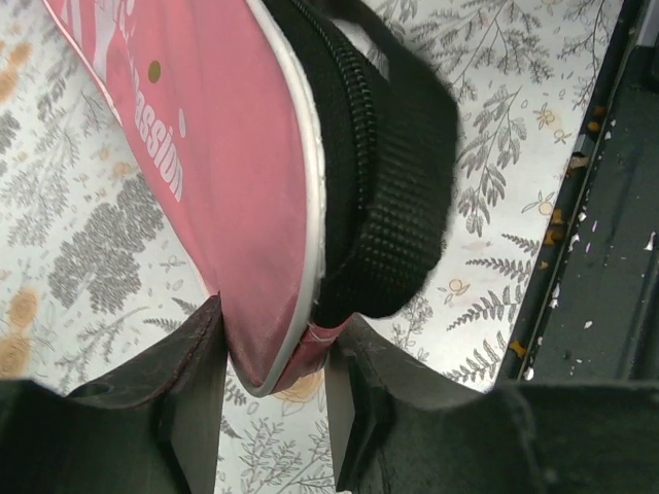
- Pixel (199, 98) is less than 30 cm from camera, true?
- yep
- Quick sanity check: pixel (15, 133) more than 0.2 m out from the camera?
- yep
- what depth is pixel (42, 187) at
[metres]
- approximately 0.376 m
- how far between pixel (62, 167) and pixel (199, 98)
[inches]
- approximately 12.5 in
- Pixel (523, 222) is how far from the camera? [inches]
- approximately 11.3 in
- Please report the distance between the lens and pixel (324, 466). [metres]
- approximately 0.264 m
